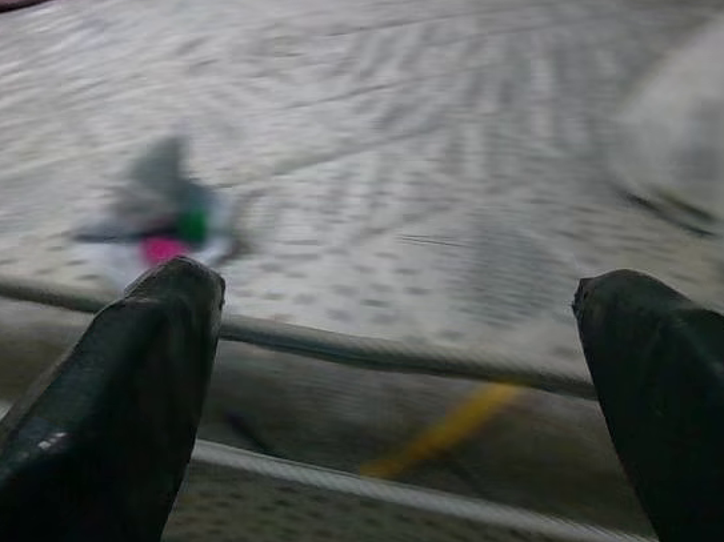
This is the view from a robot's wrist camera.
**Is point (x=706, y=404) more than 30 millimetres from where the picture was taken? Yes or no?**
yes

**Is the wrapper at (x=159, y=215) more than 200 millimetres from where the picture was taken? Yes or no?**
yes

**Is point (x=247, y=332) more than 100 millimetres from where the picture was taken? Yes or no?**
yes

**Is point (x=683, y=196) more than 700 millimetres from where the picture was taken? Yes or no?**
no

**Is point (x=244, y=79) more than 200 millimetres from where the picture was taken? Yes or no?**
yes

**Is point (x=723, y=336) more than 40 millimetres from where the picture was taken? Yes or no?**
yes

